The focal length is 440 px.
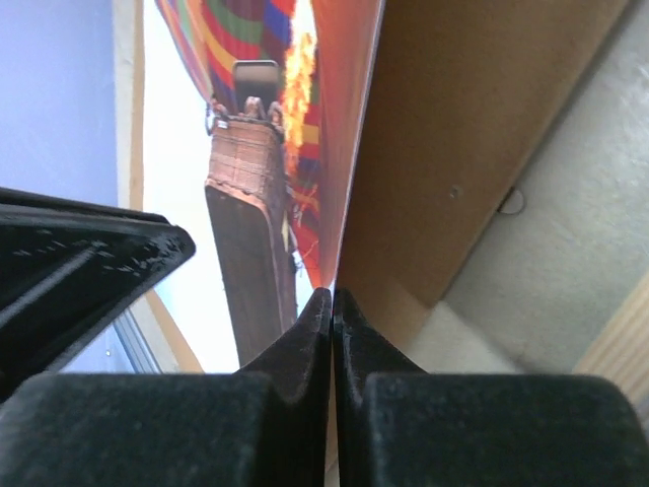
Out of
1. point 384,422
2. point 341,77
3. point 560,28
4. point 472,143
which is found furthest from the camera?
point 341,77

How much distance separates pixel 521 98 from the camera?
0.116 metres

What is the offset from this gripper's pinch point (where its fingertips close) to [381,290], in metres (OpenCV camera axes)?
(0.020, 0.001, 0.023)

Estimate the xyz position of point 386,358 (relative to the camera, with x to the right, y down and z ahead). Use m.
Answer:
(0.012, 0.023, 0.085)

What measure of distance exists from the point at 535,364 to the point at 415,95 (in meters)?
0.091

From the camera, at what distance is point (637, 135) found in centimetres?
9.7

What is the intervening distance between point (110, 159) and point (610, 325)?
49.8 cm

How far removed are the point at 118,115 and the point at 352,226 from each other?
1.083 feet

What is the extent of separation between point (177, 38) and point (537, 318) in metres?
0.260

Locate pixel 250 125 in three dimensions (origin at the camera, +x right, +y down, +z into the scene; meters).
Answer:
(-0.037, -0.060, 0.225)

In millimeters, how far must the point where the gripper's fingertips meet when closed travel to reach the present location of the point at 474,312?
47

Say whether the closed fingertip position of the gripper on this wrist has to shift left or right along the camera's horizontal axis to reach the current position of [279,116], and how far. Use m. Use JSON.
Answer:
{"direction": "left", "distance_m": 0.023}

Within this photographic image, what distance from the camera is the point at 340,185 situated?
0.575ft

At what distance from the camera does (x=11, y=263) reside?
13.4 centimetres

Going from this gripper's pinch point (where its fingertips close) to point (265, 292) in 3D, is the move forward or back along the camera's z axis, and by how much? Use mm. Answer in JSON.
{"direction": "forward", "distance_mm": 96}

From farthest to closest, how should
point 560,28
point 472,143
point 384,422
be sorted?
point 472,143, point 560,28, point 384,422

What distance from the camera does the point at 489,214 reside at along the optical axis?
0.130m

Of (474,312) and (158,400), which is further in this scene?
(474,312)

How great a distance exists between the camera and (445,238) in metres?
0.144

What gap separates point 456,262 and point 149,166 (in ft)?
0.969

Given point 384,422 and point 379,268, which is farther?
point 379,268

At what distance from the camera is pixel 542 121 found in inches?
4.46

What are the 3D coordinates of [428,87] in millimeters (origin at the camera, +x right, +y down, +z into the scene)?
(33, -49, 138)

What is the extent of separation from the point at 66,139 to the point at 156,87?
0.189 metres

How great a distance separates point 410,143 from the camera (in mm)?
148

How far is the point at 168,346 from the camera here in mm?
415

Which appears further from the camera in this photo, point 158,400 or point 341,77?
point 341,77
